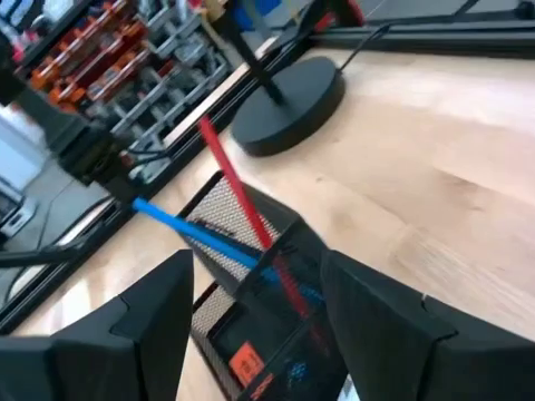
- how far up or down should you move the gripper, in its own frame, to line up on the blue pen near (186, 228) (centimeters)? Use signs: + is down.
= 4.6
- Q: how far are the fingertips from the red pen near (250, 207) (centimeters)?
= 11.3
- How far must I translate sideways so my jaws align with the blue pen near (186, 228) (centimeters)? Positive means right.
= -3.4
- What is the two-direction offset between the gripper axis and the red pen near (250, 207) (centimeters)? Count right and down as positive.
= 0.7, 2.5
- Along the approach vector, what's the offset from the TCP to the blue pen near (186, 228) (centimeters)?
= 12.3
